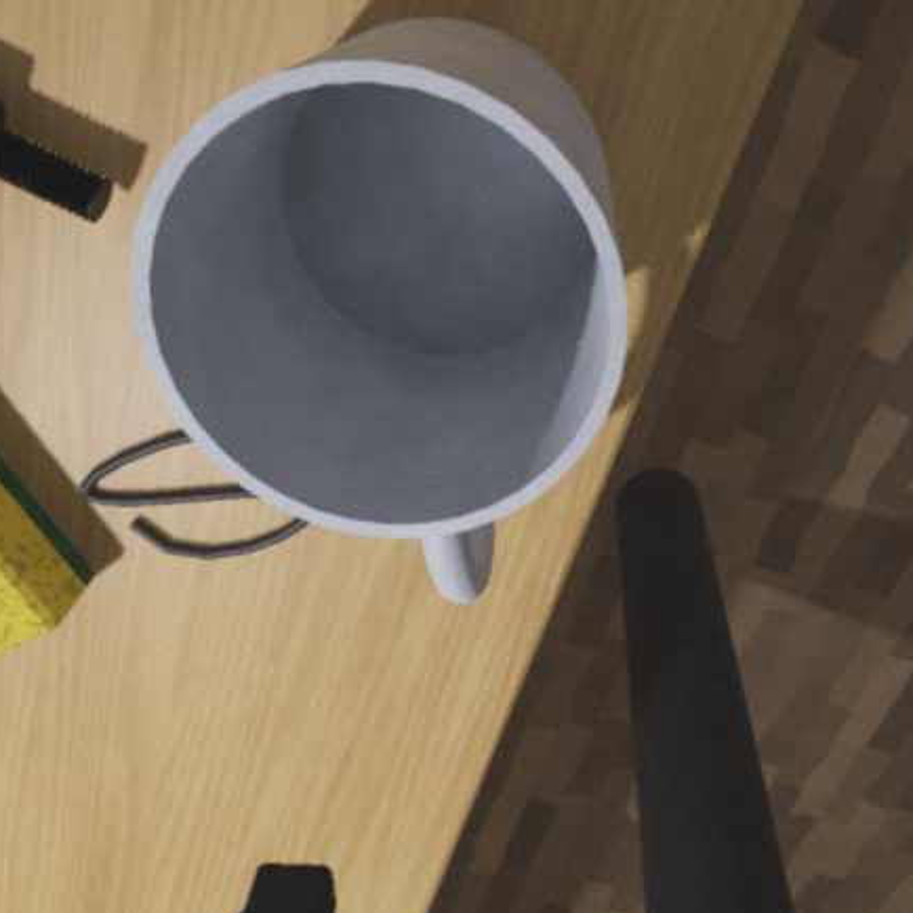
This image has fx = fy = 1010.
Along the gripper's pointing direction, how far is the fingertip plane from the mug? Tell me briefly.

Roughly 7.0 inches ahead of the tips.

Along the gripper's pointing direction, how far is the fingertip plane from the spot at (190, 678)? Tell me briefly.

Roughly 7.0 inches ahead of the tips.

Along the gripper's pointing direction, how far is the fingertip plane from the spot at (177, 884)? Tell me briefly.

Roughly 6.9 inches ahead of the tips.

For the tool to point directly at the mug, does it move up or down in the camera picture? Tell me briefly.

Shift up.

